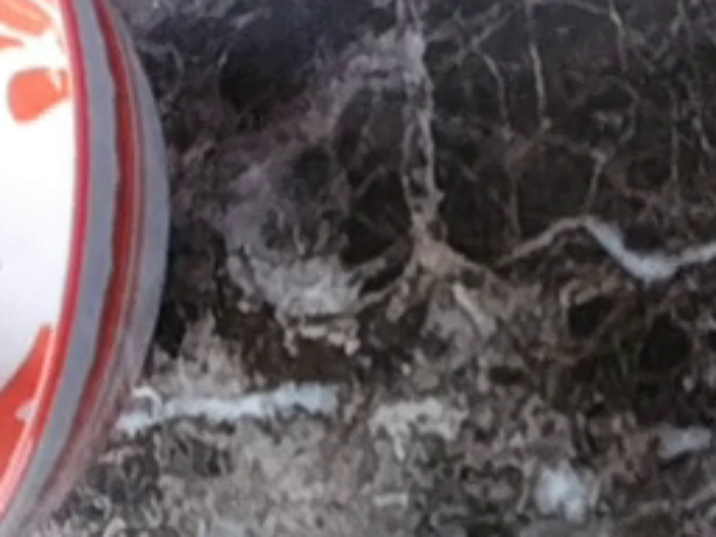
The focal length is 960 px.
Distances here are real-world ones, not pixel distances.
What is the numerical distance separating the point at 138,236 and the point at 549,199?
2.43 inches

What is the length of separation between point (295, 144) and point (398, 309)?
3.4 centimetres

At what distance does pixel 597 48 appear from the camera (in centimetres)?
14.1

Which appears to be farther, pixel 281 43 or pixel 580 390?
pixel 281 43

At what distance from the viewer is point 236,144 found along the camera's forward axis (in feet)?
0.54

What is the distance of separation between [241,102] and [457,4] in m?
0.04

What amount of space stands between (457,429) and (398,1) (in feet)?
0.23

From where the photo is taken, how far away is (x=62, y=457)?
4.39 inches

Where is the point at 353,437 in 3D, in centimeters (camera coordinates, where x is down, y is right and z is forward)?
(2.7, -0.1, 15.2)

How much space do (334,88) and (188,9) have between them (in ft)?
0.12

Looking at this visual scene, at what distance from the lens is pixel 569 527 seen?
0.14 meters

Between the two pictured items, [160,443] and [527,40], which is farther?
[160,443]

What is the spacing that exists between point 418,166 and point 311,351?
3.4 centimetres

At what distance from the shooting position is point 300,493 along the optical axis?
0.15 meters

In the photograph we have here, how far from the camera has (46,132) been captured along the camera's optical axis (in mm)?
164

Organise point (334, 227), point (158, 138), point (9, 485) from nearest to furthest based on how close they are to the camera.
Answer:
point (9, 485) < point (158, 138) < point (334, 227)

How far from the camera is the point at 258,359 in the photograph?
0.526 feet

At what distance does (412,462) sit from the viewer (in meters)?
0.15

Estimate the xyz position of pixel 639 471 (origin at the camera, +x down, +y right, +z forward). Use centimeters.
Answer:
(2.9, 4.1, 13.3)

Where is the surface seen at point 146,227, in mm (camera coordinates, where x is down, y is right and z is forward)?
(-5, -27, 120)

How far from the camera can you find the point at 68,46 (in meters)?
0.10

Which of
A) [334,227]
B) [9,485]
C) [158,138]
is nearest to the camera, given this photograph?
[9,485]

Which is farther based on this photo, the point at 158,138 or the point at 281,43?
the point at 281,43
